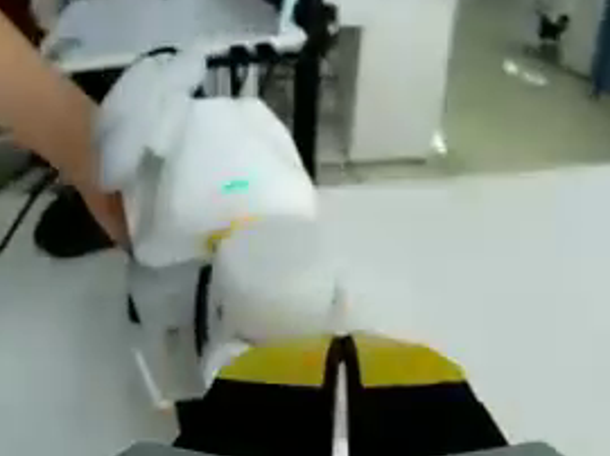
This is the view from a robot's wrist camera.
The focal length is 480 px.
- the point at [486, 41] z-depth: 420.0 centimeters
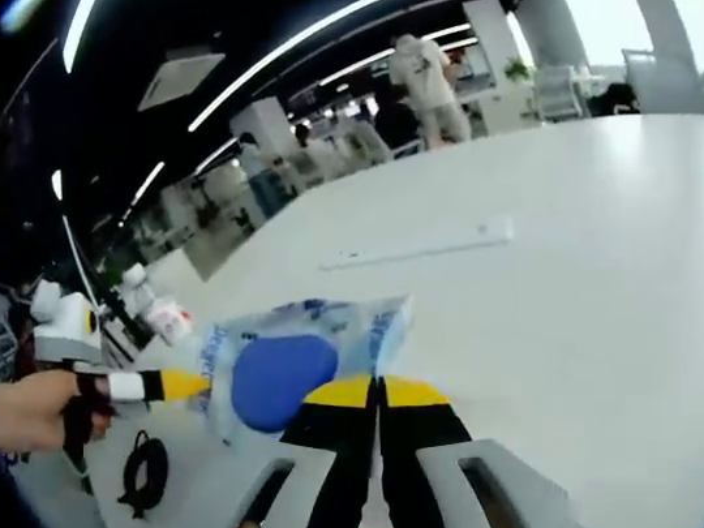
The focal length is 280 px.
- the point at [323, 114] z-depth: 319.0 centimeters
